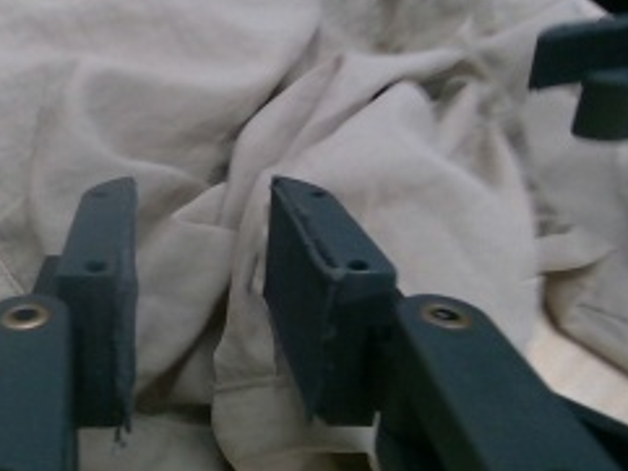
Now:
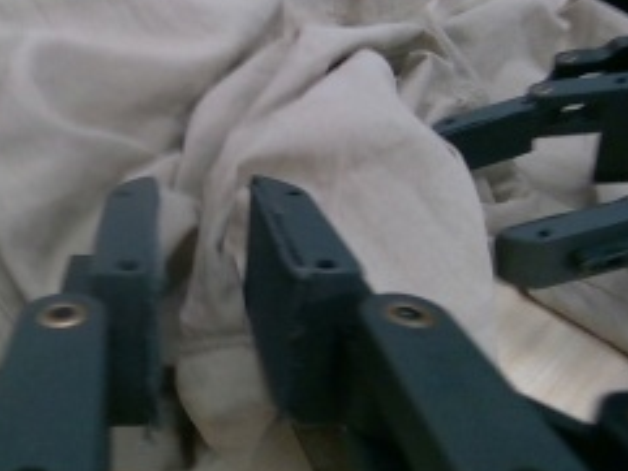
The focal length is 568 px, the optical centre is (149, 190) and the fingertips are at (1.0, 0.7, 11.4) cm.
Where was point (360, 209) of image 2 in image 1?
[390, 245]
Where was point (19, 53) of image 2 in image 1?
[68, 79]
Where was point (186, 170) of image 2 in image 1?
[231, 202]
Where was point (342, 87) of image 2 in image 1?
[377, 121]
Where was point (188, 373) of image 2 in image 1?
[223, 412]
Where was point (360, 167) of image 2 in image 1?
[391, 204]
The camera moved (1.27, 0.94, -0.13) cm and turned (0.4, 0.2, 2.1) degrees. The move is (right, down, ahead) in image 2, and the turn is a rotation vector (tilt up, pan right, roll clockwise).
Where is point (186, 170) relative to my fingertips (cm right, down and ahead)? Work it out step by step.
In image 1: (231, 202)
Lens distortion: small
Corrected for the turn = (231, 202) rotated by (-0.4, -0.2, -2.1) degrees = (229, 203)
Shift in x = 229 - 186 = 43 px
Pixels from centre = 229 - 149 = 80 px
Depth = (focal length · move right - pixels from centre · move ahead) / shift = (568 · 1.27 - 80 · (-0.13)) / 43 = (721.36 - (-10.4)) / 43 = 731.76 / 43 = 17.0 cm
Right of the camera = (x - centre x) · depth / focal length = (186 - 149) · 17.0 / 568 = 1.1 cm
Down from the camera = (y - centre y) · depth / focal length = (170 - 190) · 17.0 / 568 = -0.6 cm
Offset = (right, down, depth) - fingertips = (1.1, -0.6, 17.0) - (1.0, 0.7, 11.4) = (0.1, -1.3, 5.6) cm
Would closing now pinch that exact spot? no
